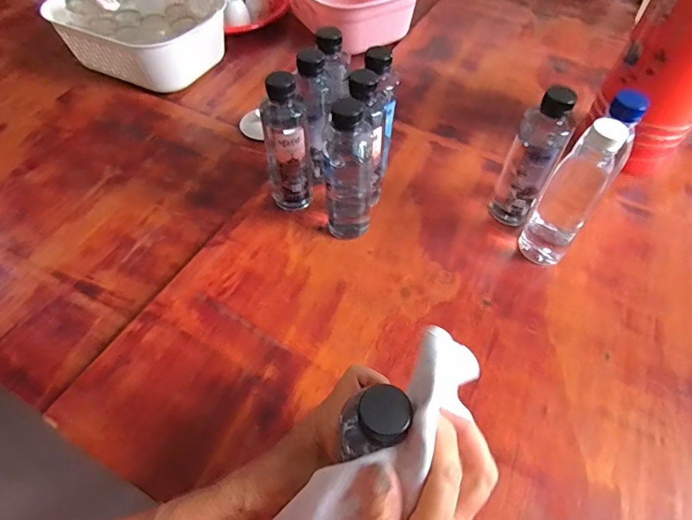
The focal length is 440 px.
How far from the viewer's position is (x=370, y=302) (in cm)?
50.7

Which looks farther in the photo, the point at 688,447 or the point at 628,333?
the point at 628,333

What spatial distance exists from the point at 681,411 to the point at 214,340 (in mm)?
480

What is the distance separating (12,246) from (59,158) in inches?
6.81

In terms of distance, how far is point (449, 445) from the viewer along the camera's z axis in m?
0.251

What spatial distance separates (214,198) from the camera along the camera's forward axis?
2.026 feet

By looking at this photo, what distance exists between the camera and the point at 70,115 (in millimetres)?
735

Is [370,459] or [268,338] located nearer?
[370,459]

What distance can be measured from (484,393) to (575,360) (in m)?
0.108

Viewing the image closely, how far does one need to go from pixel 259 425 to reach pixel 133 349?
16.2cm

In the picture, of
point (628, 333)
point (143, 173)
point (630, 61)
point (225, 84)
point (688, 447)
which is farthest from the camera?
point (225, 84)

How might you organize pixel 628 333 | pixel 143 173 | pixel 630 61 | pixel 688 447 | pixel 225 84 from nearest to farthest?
pixel 688 447 < pixel 628 333 < pixel 630 61 < pixel 143 173 < pixel 225 84

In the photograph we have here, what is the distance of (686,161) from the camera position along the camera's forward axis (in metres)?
0.643

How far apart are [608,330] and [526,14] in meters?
0.744

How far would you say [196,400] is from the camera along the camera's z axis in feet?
1.425

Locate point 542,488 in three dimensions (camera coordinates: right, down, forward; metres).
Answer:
(0.174, 0.202, 0.388)

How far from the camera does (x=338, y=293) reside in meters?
0.511

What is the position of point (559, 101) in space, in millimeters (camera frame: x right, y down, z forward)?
(221, -163, 453)

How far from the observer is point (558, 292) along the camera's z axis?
0.511 metres

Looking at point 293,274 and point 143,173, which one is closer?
point 293,274

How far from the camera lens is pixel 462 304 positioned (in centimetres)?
50.2

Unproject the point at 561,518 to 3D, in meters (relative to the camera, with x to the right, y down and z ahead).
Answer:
(0.184, 0.221, 0.374)

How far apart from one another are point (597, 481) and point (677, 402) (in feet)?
0.418
